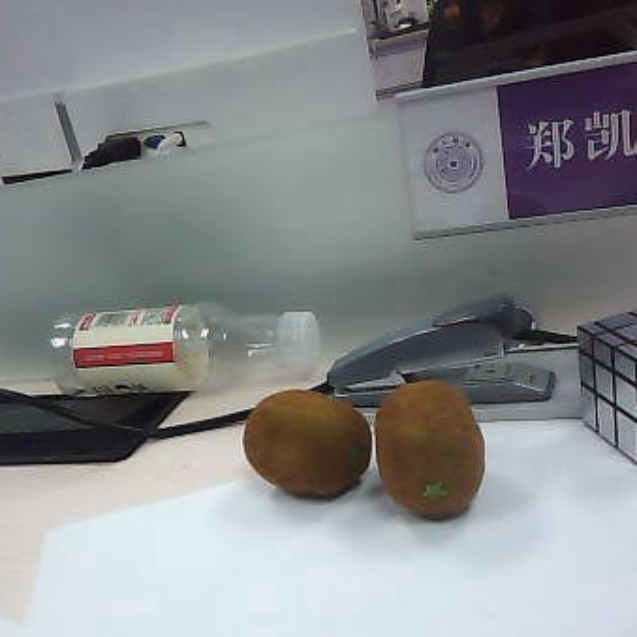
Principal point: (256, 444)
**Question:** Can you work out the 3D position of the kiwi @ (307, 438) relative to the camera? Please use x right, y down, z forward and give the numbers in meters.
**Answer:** (0.026, -0.003, 0.445)

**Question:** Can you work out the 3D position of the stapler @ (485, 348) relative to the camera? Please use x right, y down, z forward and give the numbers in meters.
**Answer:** (0.134, -0.056, 0.499)

